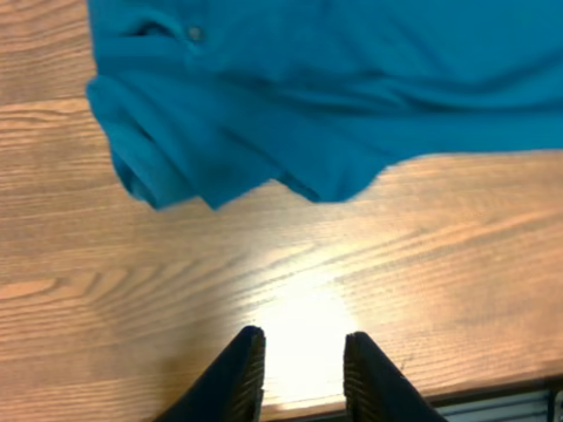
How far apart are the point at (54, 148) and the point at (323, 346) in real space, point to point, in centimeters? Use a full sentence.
The straight-line distance between the point at (54, 148) and the point at (323, 346) is 32.2 centimetres.
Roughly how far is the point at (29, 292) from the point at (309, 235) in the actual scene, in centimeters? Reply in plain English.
Straight-line distance, the point at (29, 292) to the point at (309, 235): 27.7 centimetres.
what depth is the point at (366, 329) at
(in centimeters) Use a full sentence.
From the viewpoint of this photo, the point at (366, 329) is 40.3 centimetres away.
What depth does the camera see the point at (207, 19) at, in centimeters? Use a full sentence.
The depth of the point at (207, 19) is 31.9 centimetres.
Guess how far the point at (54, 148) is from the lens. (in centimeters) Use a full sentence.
By my estimate, the point at (54, 148) is 34.7 centimetres from the camera.
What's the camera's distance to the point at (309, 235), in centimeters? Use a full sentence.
The camera's distance to the point at (309, 235) comes out to 37.3 centimetres.
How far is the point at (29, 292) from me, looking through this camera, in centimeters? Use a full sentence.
The point at (29, 292) is at a depth of 38.4 centimetres.
